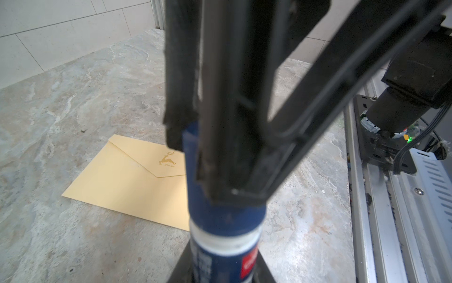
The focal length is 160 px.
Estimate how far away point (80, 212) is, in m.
0.20
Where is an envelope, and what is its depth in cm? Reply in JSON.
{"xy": [127, 181], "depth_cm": 22.4}
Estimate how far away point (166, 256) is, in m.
0.17
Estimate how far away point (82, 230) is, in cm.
18.6
